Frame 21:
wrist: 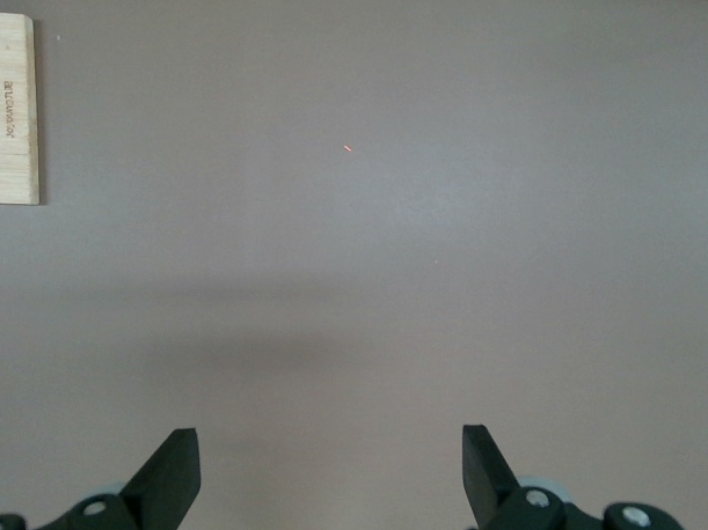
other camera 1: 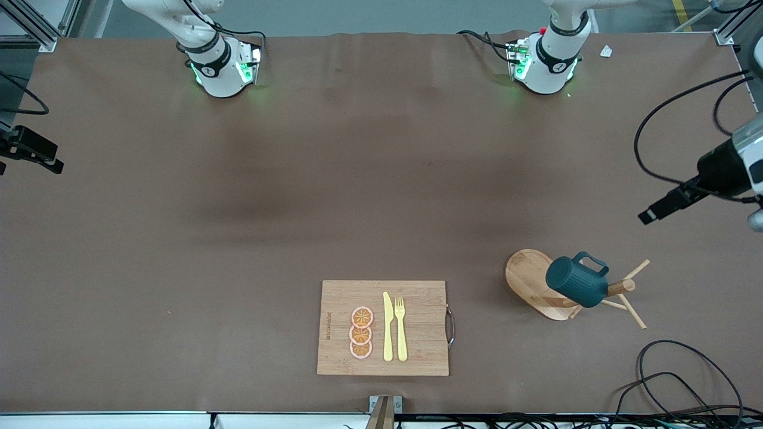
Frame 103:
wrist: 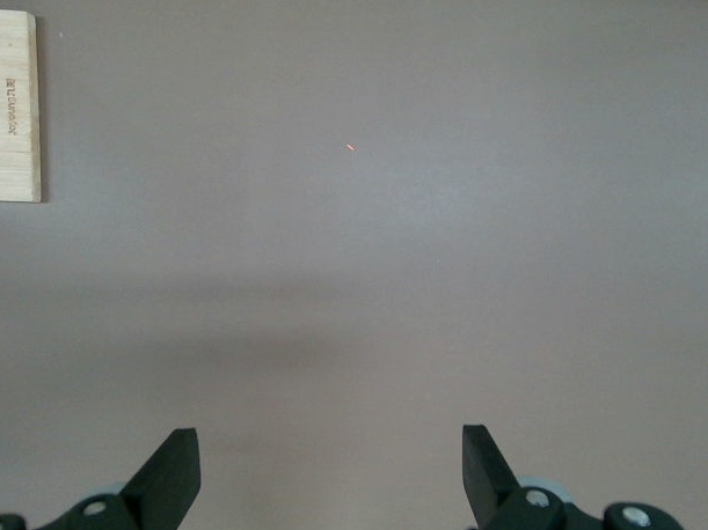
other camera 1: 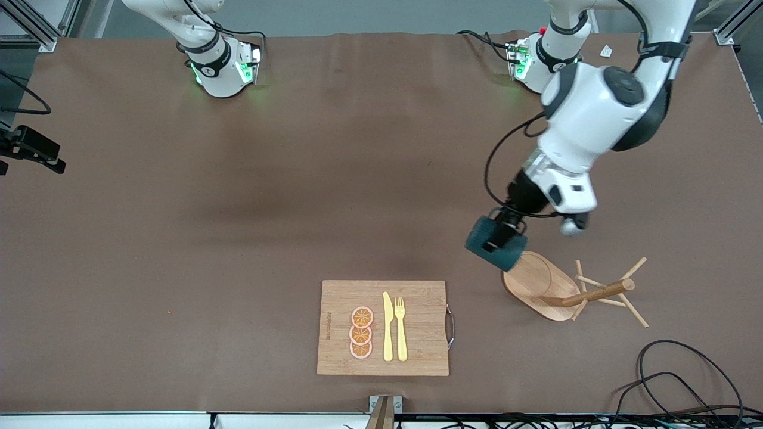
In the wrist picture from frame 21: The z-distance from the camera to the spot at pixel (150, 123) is 59.7 cm.
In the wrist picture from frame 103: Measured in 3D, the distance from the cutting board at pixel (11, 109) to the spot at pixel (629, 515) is 73.7 cm.
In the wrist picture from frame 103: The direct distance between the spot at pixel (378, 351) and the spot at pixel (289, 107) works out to 34.9 cm.
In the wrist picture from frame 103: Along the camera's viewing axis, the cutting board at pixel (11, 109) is 57.7 cm out.
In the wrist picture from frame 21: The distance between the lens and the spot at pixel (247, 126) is 59.7 cm.
